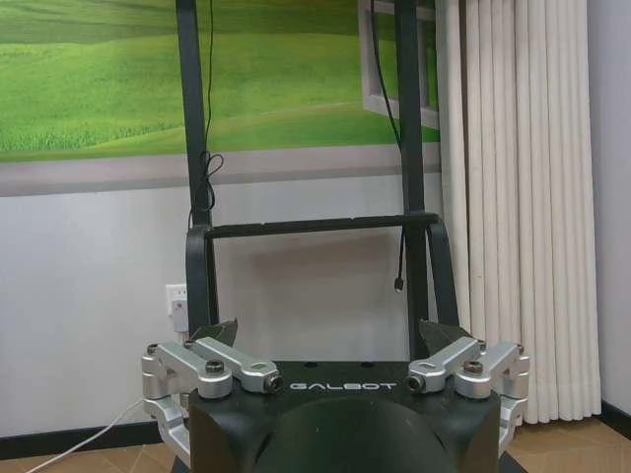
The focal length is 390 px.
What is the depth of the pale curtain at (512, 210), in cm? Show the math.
True size ≈ 37.3 cm
Endpoints: (446, 213), (592, 208)
Apparent size = √((592 − 446)² + (213 − 208)²) = 146 px
Distance from the camera = focal length × true size ÷ apparent size = 390 × 37.3 ÷ 146 = 99.6 cm
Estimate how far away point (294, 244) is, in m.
1.040
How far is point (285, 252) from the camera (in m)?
1.040
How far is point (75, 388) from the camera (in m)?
1.012
